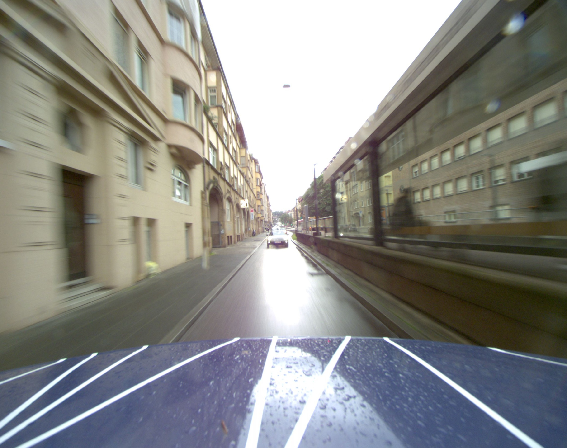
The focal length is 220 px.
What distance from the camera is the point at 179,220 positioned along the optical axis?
9426mm

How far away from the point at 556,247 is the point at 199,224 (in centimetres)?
1208

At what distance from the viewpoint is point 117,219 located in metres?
5.42

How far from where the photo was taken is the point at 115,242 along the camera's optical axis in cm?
533

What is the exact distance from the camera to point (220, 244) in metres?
16.9

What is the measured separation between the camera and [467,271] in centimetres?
320

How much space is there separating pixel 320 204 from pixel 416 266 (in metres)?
57.4

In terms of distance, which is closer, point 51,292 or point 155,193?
point 51,292

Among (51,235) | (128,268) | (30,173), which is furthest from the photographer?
(128,268)

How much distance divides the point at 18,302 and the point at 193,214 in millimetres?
8070

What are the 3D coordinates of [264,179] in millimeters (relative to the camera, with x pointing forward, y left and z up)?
(66824, 6106, 13601)

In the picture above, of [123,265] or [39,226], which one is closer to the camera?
[39,226]

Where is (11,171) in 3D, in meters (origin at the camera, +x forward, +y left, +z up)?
(3.27, 4.30, 0.83)

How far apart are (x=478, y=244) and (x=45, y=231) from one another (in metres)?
6.56

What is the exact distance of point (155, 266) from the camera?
7463mm

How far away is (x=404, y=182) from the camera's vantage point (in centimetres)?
3186

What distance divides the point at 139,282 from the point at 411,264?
23.3 feet

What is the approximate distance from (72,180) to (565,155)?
25.3ft

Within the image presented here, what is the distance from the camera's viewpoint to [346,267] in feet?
22.3

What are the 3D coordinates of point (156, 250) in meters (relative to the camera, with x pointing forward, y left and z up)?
(7.48, 4.52, -0.96)

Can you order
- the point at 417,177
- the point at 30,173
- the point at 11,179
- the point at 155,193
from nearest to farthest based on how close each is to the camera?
the point at 11,179, the point at 30,173, the point at 155,193, the point at 417,177

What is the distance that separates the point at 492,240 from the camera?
2580mm

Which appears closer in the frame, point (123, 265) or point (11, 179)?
point (11, 179)
